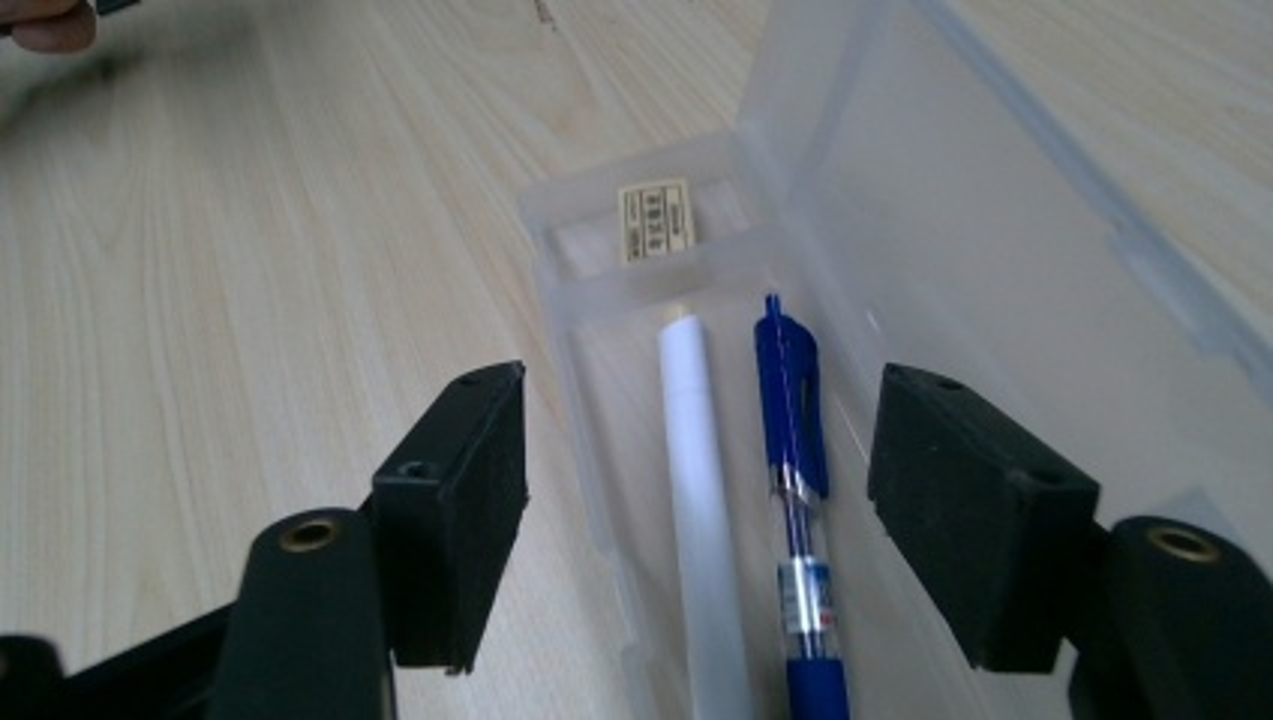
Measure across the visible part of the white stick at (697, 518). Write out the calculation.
Physical span ≈ 1.4 cm
Endpoints: (672, 521), (729, 516)
Span in the image = √((729 − 672)² + (521 − 516)²) = 57 px
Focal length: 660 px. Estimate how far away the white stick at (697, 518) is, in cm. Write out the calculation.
Distance from the camera = focal length × physical span / span in the image = 660 × 1.4 / 57 = 16.2 cm
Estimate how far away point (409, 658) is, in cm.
7.3
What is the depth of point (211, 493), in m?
0.188
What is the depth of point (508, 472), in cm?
9.1
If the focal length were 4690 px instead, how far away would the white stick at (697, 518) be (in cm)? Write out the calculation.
Distance from the camera = focal length × physical span / span in the image = 4690 × 1.4 / 57 = 115.2 cm
